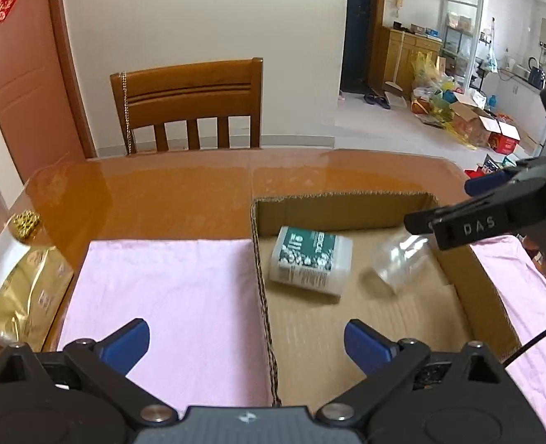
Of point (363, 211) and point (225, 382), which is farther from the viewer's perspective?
point (363, 211)

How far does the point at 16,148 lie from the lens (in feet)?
3.694

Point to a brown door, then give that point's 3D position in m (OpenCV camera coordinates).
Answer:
[23, 66], at (-1.327, -0.907, 1.106)

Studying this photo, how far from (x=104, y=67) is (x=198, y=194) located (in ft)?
5.952

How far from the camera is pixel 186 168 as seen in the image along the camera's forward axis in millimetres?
530

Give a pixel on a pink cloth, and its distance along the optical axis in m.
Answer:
[167,294], 0.331 m

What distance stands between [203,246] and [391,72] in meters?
3.700

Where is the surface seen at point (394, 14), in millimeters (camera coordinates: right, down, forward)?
(1539, -2571, 2952)

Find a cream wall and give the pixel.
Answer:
(201, 15)

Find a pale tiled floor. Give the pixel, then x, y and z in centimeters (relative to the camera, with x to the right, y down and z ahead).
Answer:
[382,128], at (101.5, -87.0, 262.4)

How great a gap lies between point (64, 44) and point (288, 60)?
4.777ft

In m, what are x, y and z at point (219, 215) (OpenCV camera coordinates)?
(-0.077, -0.010, 0.437)

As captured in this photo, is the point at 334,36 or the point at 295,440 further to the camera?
the point at 334,36

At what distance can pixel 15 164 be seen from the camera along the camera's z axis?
3.599 ft

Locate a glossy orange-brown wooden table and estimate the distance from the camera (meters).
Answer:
(176,194), 0.471 meters

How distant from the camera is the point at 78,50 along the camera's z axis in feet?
4.917

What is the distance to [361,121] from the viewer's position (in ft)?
8.804

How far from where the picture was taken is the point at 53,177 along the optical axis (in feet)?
1.687

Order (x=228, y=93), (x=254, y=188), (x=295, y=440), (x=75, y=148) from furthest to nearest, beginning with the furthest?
(x=75, y=148)
(x=228, y=93)
(x=254, y=188)
(x=295, y=440)

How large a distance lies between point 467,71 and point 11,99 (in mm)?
4442

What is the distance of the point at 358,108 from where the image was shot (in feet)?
9.639

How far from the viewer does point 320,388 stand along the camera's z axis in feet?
0.819

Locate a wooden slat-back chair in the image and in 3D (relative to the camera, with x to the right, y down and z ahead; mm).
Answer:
(189, 103), at (-205, -303, 718)
